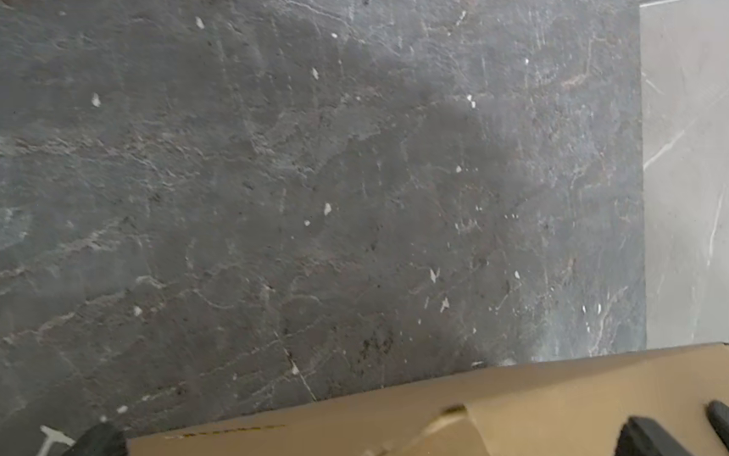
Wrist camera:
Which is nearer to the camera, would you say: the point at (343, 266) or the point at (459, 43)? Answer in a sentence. The nearer to the camera, of the point at (343, 266) and the point at (459, 43), is the point at (343, 266).
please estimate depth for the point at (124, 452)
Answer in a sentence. The photo places the point at (124, 452) at a depth of 4.1 inches.
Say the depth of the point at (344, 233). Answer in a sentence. From where the picture was taken, the point at (344, 233) is about 12.8 inches away.
